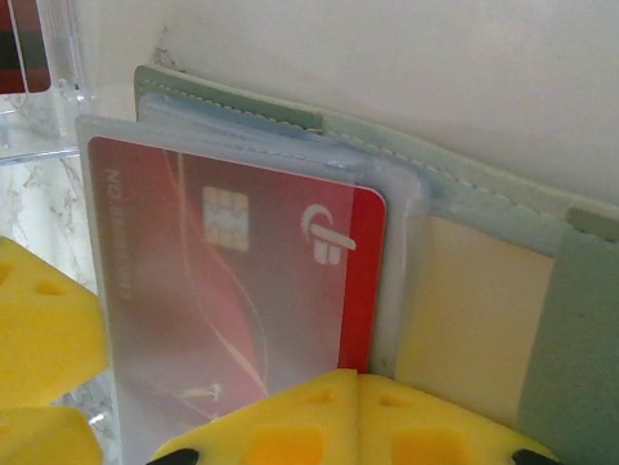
- How far off is the thin credit card at pixel <242, 268> from the fingertips in each gripper direction? Use a full sentence.
- Expressed in the hand's own frame, the displacement to the thin credit card at pixel <242, 268> is 20mm to the left, 24mm up and 6mm forward.
- Move the end effector until it points at the card holder at pixel <596, 326> — how far in each direction, sideways and vertical? Use a full sentence.
- Pointing the fingers straight at the card holder at pixel <596, 326> calls for a shift of 29mm to the right and 32mm up.
- Depth reading at the card holder at pixel <596, 326>? Use a full sentence.
- The camera sees the card holder at pixel <596, 326> at a depth of 62mm.
